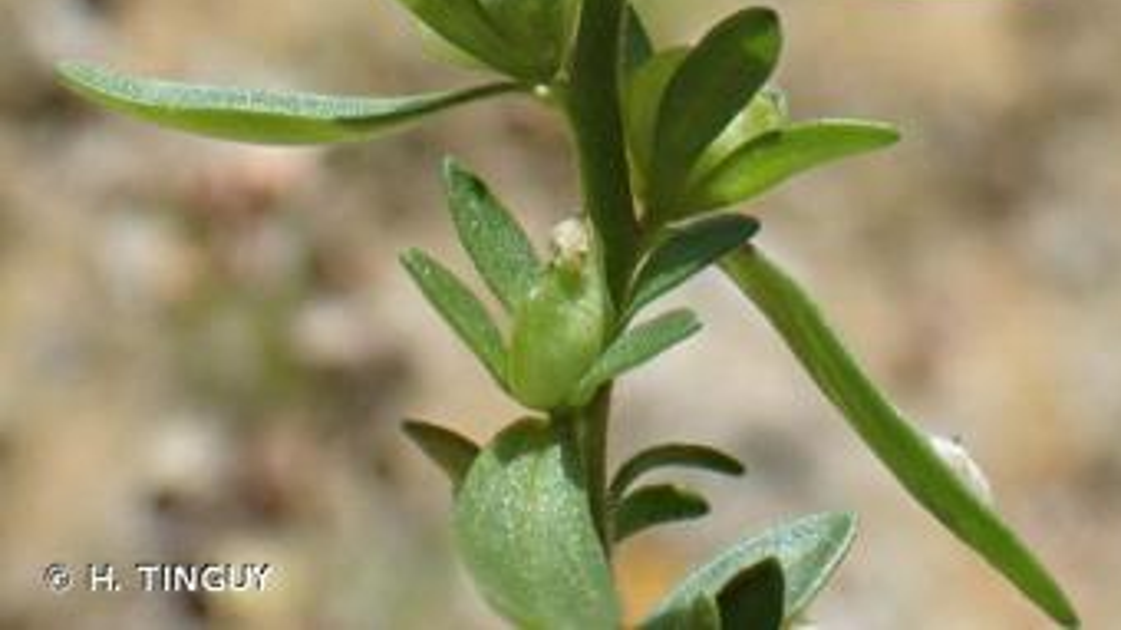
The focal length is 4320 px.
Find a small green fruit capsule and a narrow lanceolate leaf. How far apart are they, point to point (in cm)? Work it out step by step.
Small green fruit capsule: pixel (558, 321), depth ≈ 11.9 cm
Narrow lanceolate leaf: pixel (262, 107), depth ≈ 12.2 cm
Difference across the image ≈ 1.0 cm
Depth difference = 12.2 - 11.9 = 0.3 cm
Total distance = √(difference across the image² + depth difference²) = √(1.0² + 0.3²) = 1.0 cm
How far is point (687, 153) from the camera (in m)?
0.12
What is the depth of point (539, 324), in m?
0.12
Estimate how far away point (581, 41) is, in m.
0.12
